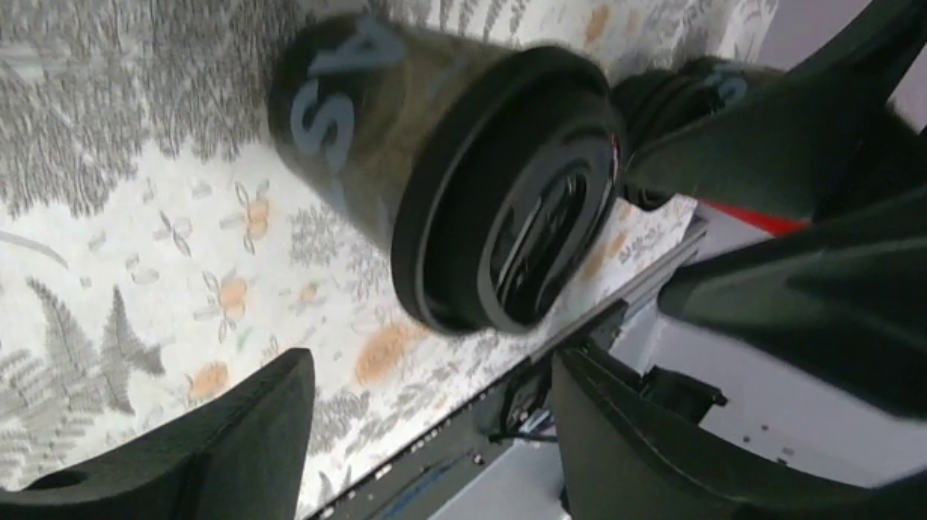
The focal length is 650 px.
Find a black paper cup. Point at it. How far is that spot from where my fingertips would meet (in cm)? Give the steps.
Where the fingertips would meet: at (435, 354), depth ≈ 14.9 cm
Black paper cup: at (448, 133), depth ≈ 15.2 cm
Forward = object depth - fingertip depth = 15.2 - 14.9 = 0.3 cm
Right of the fingertips ≈ 0.3 cm
Down from the fingertips ≈ -5.1 cm
Total distance = sqrt(forward^2 + right^2 + down^2) = sqrt(0.3^2 + 0.3^2 + (-5.1)^2) = 5.1 cm
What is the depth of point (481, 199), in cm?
15.6
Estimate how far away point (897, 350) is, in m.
0.18
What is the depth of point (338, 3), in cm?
23.2
